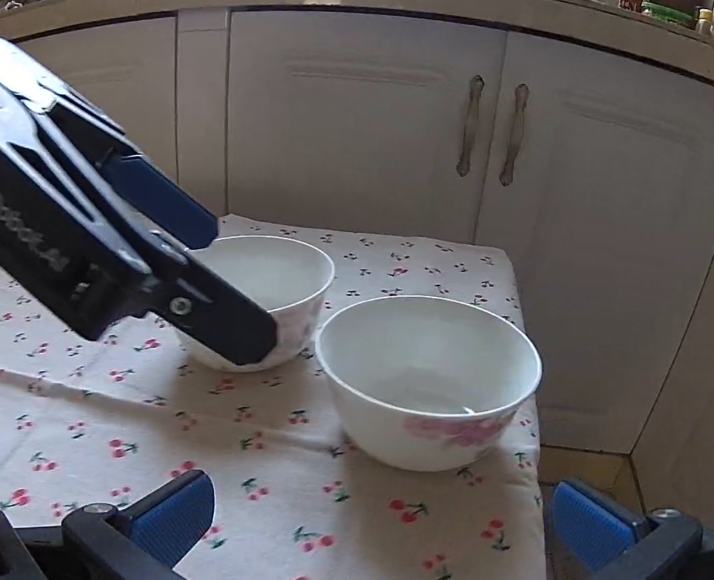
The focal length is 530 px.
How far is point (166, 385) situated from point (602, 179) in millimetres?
626

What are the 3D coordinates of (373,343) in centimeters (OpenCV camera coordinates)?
(0.9, 2.9, 29.2)

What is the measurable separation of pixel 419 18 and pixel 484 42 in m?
0.090

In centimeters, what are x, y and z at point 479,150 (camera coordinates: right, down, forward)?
(16.4, -19.4, 69.6)

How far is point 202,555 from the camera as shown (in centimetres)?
19.7

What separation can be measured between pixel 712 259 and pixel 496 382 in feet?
2.090

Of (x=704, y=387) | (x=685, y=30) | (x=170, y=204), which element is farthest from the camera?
(x=704, y=387)

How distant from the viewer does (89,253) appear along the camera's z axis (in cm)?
8.6

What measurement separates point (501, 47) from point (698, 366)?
21.79 inches

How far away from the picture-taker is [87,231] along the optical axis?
8.5 cm

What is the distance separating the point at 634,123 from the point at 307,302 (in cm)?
57.9

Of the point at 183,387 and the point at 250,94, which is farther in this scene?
the point at 250,94

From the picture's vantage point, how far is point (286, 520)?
217mm

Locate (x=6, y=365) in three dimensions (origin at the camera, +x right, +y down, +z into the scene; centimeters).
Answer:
(-24.6, 4.4, 30.8)

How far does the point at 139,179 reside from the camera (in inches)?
7.82

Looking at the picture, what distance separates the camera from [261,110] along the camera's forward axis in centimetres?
72.7

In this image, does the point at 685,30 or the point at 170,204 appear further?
the point at 685,30

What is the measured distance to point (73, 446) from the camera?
24.6 centimetres

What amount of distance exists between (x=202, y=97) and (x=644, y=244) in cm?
68.6

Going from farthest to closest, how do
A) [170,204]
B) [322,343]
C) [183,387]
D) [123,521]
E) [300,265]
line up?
1. [300,265]
2. [183,387]
3. [322,343]
4. [170,204]
5. [123,521]

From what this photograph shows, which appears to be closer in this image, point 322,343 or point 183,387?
point 322,343

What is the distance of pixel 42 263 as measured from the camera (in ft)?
0.267

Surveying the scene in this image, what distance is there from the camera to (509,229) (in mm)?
737
